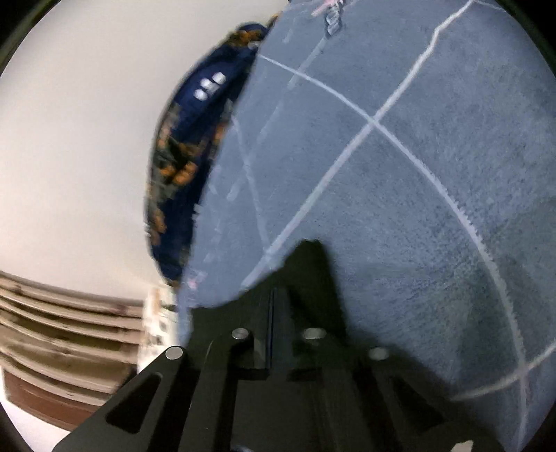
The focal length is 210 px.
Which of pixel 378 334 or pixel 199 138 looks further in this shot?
pixel 199 138

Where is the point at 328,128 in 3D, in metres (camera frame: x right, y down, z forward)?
(0.031, -0.066, 0.116)

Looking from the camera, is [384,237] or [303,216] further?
[303,216]

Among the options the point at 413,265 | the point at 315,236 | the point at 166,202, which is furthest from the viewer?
the point at 166,202

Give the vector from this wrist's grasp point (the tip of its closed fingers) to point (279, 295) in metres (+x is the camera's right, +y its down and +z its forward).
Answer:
(0.000, -0.006, -0.020)

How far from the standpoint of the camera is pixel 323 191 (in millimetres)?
117

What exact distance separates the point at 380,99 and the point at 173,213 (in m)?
0.473

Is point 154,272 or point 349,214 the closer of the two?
point 349,214

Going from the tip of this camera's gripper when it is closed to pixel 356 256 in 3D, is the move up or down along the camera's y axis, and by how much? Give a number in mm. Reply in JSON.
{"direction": "up", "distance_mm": 27}

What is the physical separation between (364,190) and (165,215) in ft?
1.581

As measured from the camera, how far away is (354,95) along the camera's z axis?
96 millimetres

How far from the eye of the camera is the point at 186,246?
53.6 centimetres

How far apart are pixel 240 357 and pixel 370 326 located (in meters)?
0.056

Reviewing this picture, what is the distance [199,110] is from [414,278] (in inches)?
16.15

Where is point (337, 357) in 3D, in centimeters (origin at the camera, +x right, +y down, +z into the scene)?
(2.2, 4.4, 6.7)

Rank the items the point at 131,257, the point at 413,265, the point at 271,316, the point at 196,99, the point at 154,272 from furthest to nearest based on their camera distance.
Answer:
the point at 154,272 > the point at 131,257 > the point at 196,99 > the point at 271,316 > the point at 413,265

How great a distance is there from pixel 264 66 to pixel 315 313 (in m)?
0.324

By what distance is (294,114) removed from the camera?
0.152m

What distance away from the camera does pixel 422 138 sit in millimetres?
64

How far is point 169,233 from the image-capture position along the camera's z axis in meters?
0.498

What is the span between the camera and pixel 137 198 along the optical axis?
0.601m

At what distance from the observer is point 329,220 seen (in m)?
0.110

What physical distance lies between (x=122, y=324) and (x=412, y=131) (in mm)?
1446

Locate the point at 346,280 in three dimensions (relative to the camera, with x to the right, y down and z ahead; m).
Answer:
(0.033, 0.021, 0.096)

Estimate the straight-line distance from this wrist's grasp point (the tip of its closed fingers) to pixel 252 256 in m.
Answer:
0.067

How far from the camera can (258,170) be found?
20.1 centimetres

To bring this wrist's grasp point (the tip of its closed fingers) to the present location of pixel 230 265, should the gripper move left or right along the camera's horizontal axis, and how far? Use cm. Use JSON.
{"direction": "left", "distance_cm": 5.4}
